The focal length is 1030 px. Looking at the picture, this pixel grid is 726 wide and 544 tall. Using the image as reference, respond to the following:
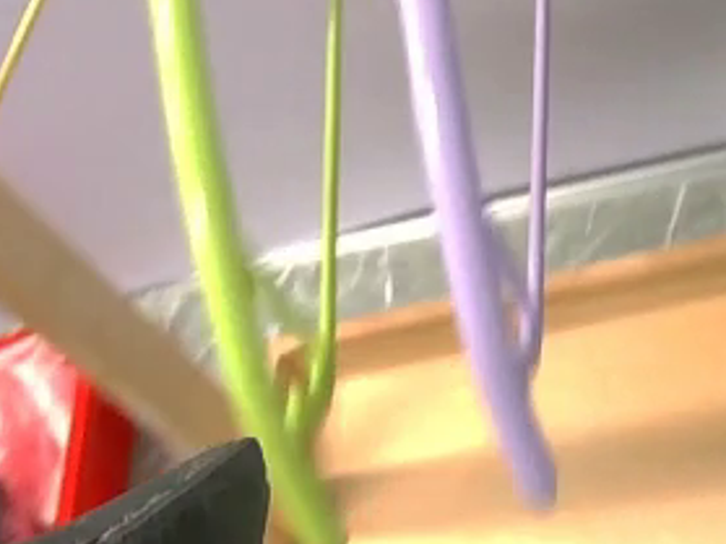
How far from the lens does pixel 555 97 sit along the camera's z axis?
742 millimetres

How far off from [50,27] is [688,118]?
0.444 m

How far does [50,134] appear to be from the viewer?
0.799m

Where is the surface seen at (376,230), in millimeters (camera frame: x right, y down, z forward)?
(13, -33, 853)

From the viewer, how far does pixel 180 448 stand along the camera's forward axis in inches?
23.28

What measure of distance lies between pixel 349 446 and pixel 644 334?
0.220m

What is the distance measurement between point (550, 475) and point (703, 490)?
0.394 m

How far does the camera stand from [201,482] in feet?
0.419

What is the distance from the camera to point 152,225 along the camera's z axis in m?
0.877

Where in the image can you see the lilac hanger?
(443,162)

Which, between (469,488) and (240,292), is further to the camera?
(469,488)

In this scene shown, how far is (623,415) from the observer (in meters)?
0.642

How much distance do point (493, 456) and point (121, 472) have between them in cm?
28.4

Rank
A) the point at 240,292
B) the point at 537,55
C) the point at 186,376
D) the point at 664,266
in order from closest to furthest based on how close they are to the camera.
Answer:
the point at 240,292
the point at 186,376
the point at 664,266
the point at 537,55

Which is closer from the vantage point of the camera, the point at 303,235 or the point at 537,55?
the point at 537,55

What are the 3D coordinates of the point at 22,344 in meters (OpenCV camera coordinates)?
(-0.249, 0.056, 0.815)

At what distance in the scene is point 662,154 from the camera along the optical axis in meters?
0.778

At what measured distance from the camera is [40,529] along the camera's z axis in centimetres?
74.4
